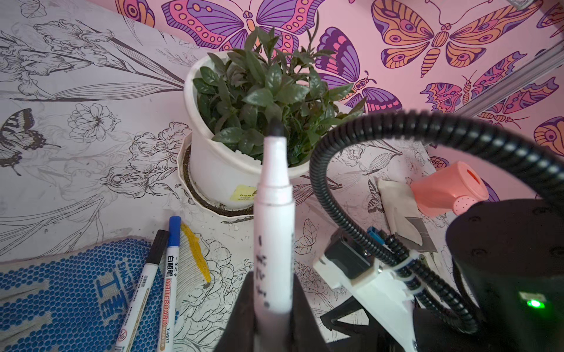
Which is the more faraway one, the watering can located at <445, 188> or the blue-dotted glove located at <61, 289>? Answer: the watering can
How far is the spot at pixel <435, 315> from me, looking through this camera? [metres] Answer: 0.149 metres
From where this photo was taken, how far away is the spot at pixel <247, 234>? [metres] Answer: 0.296 metres
